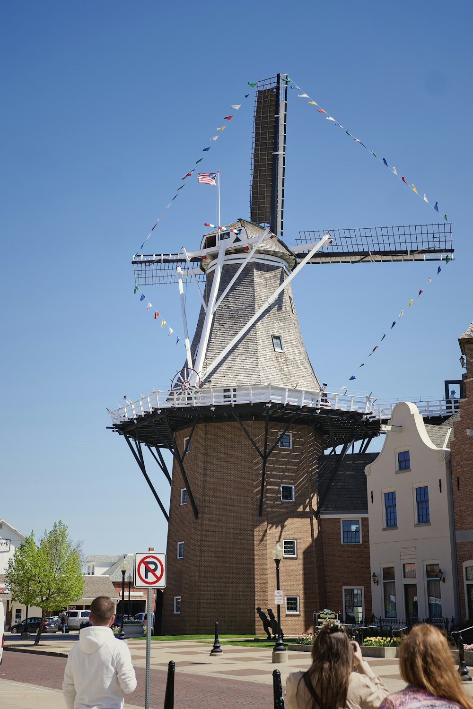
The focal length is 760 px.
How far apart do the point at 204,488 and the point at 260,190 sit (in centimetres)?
1927

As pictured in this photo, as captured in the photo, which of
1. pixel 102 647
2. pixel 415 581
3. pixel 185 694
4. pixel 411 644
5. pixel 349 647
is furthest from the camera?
pixel 415 581

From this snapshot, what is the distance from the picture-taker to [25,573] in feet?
125

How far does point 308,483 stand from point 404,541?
22.4 feet

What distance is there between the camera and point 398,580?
3319cm

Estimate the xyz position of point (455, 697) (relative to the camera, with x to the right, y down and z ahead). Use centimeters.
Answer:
(111, 175, 388)

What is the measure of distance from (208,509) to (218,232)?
616 inches

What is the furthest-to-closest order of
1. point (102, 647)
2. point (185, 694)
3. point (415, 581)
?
point (415, 581)
point (185, 694)
point (102, 647)

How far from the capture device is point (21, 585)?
3794 centimetres

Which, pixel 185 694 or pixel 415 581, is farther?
pixel 415 581

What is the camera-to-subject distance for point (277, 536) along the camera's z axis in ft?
121

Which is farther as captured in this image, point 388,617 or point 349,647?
point 388,617

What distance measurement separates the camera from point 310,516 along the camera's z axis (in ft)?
125

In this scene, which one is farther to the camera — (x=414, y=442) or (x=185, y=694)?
(x=414, y=442)

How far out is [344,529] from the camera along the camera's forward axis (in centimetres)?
3809

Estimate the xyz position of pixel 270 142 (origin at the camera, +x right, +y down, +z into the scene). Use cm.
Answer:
(206, -1294, 4644)

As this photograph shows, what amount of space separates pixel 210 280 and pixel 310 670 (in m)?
39.3

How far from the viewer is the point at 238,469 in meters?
37.3

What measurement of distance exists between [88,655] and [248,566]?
30.6 metres

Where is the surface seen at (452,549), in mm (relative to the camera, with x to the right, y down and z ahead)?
(8700, 7844, 30609)

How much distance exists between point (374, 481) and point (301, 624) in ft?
25.4

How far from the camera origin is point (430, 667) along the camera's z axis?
394cm

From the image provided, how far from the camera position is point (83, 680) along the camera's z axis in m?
6.26
